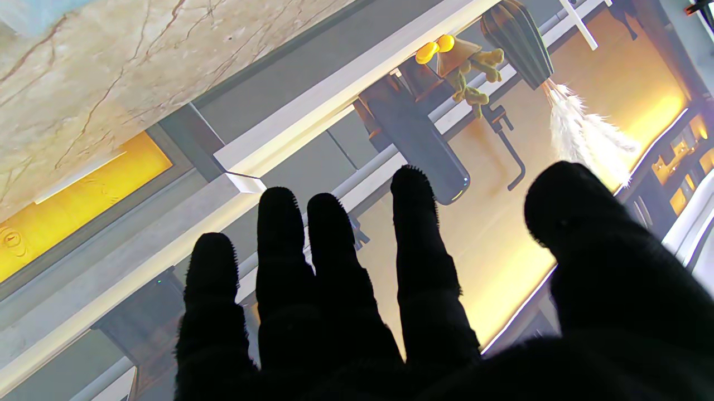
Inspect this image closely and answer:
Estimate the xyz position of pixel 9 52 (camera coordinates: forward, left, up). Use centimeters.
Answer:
(18.8, 22.0, 9.4)

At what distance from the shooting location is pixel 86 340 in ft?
1.337

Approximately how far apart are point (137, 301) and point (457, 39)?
693 mm

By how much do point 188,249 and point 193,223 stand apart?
0.129 feet

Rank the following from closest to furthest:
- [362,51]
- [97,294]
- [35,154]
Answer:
[35,154], [97,294], [362,51]

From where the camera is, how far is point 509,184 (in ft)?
1.968

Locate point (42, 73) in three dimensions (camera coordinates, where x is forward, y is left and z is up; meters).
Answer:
(0.222, 0.233, 0.094)

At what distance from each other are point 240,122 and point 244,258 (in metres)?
0.212

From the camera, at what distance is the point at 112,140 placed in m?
0.398

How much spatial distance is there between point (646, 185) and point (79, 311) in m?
1.126

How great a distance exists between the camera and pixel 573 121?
658 millimetres

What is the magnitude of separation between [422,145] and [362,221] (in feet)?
0.585

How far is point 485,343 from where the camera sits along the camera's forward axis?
57.0cm

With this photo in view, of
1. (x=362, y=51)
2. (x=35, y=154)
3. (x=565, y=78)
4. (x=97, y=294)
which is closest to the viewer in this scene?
(x=35, y=154)

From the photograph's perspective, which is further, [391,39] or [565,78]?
[565,78]

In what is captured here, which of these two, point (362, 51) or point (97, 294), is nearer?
point (97, 294)

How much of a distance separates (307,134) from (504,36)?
0.460m

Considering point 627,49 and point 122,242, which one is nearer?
point 122,242

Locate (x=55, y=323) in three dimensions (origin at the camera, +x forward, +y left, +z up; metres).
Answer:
(0.399, 0.401, -0.165)

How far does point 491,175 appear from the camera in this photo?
58.9cm

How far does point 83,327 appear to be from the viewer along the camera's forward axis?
1.336 feet

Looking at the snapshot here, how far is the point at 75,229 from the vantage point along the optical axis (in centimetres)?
41.2

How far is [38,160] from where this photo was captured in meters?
0.322
